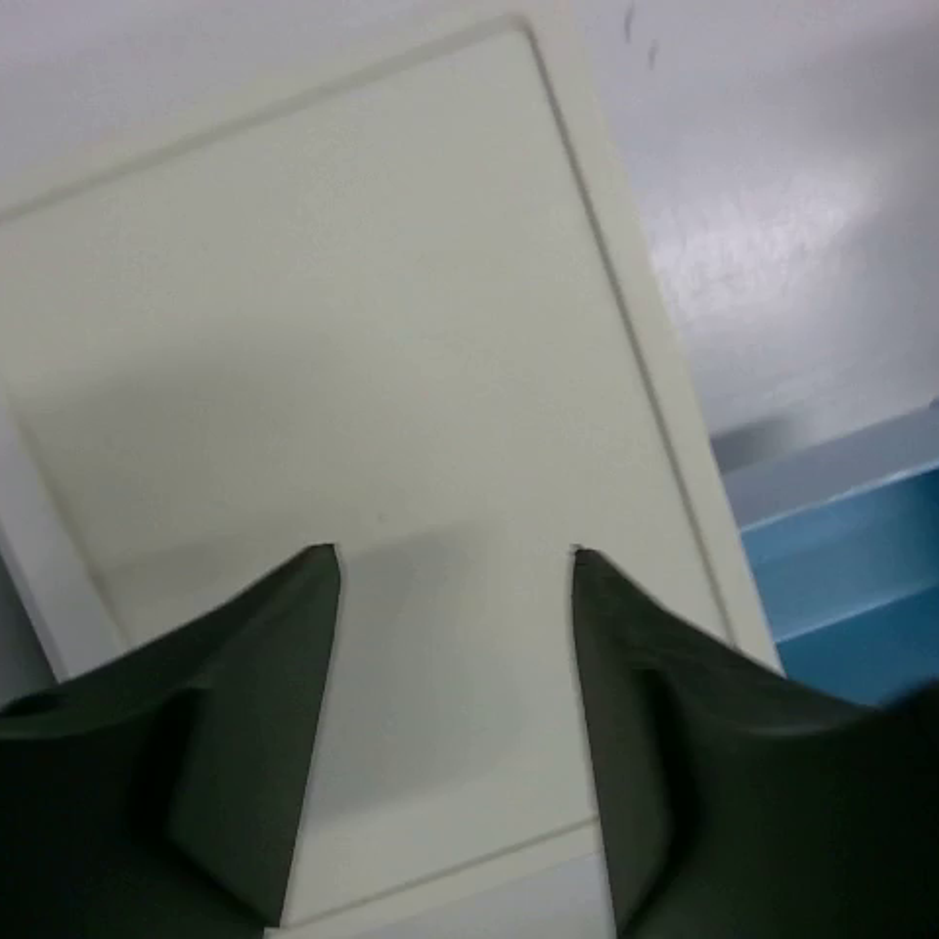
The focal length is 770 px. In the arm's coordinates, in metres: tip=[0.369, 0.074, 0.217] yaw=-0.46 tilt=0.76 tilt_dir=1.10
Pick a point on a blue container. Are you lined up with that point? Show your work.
Blue container: at (926, 546)
Where the gripper would land if lowered vertically: (455, 516)
Gap right in the image: about 0.177 m
Gap up in the image: about -0.028 m
Image right, in the arm's axes = (cos(yaw), sin(yaw)) = (cos(-0.46), sin(-0.46)) = (0.896, -0.444)
Image up, in the arm's axes = (-sin(yaw), cos(yaw)) = (0.444, 0.896)
Move = gap right * image right + gap up * image up = 0.177 * (0.896, -0.444) + (-0.028) * (0.444, 0.896) = (0.146, -0.104) m
Goal = tip + move = (0.369, 0.074) + (0.146, -0.104) = (0.515, -0.030) m
Distance to move = sqrt(0.146^2 + (-0.104)^2) = 0.179 m
Lined up (within 0.02 m)? 0.179 >= 0.02, so no
